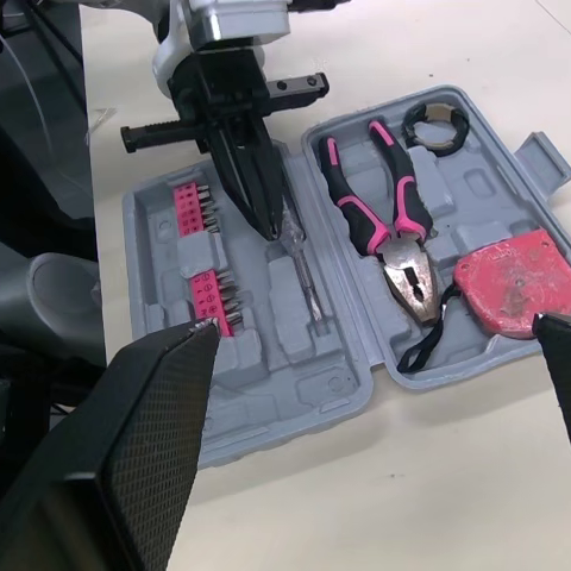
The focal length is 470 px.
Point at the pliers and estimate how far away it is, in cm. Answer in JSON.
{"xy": [409, 273], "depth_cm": 26.0}
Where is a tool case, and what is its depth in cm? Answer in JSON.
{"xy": [288, 381], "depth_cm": 24.7}
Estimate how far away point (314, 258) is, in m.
0.276
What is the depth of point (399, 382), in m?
0.228
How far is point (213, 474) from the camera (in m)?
0.234
